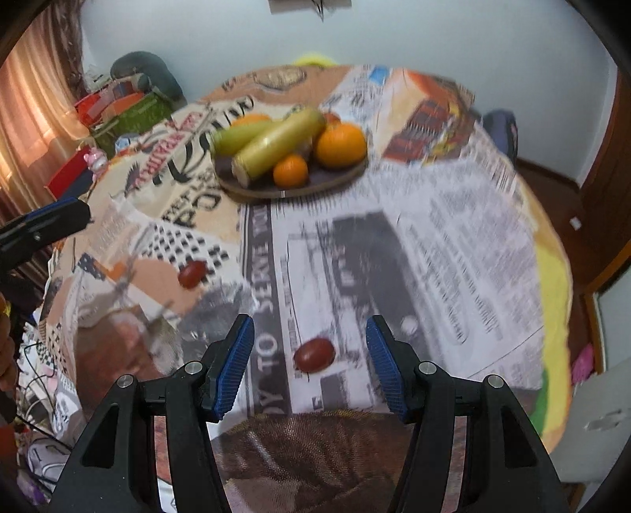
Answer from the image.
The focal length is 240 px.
the newspaper-print cloth at 453,236 observed depth	0.202 m
the spot at 230,223 depth from viewpoint	0.242 m
the spot at 323,118 depth estimate	0.228 m
true distance the newspaper-print cloth at 453,236 to the dark round plate at 338,177	0.134 m
nearest to cam (the spot at 124,317|the dark round plate at 338,177)	The spot at 124,317
additional distance the spot at 154,90 beyond the spot at 419,180	0.787 m
the spot at 282,317 camera depth	0.176 m
distance between the spot at 419,180 and the spot at 347,77	0.415 m
